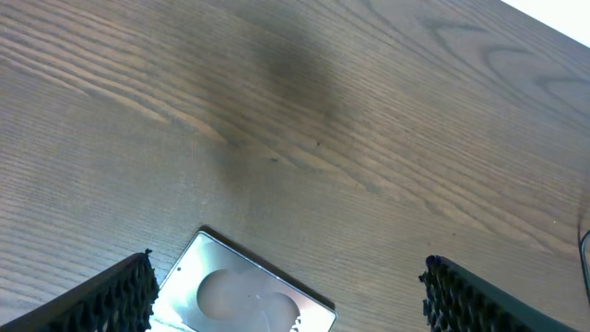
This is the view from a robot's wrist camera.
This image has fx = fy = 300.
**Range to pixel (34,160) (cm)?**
From the lens, pixel (34,160) is about 26.1 centimetres away.

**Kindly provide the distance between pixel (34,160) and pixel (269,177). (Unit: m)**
The 3D distance between pixel (34,160) and pixel (269,177) comes to 0.210 metres.

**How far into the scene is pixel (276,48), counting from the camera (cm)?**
From where the picture was taken, pixel (276,48) is about 34.1 centimetres away.

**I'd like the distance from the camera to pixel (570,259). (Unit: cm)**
The depth of pixel (570,259) is 40.8 centimetres.

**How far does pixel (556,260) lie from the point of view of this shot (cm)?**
The estimated depth of pixel (556,260) from the camera is 40.1 centimetres.

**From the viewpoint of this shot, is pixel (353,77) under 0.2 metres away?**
No.

